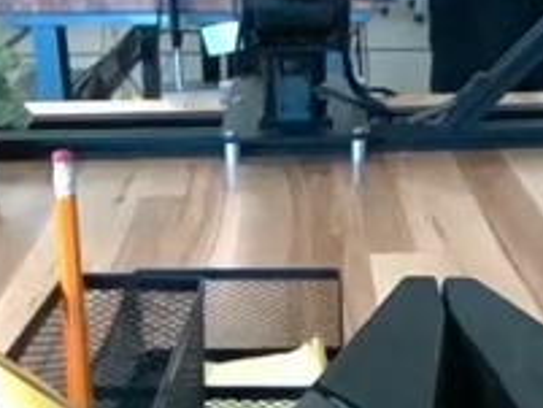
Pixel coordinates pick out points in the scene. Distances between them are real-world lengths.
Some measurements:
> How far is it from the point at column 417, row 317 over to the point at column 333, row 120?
68.7 cm
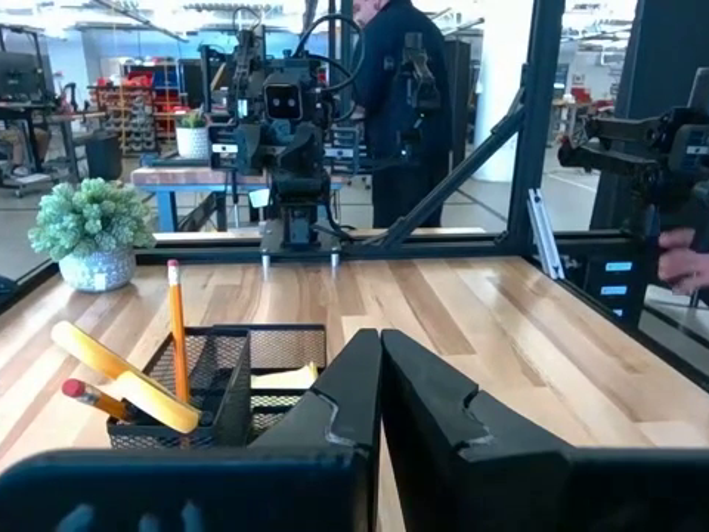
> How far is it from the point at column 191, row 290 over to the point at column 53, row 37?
504.3 cm
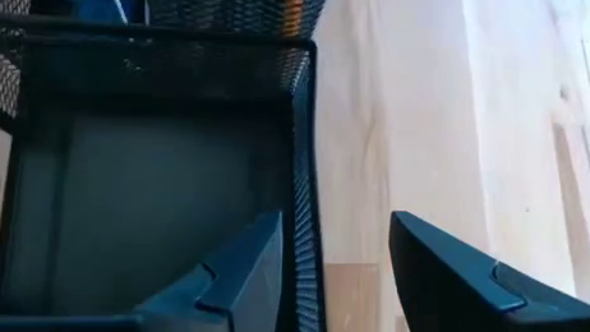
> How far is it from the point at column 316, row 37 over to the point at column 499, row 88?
9.4 cm
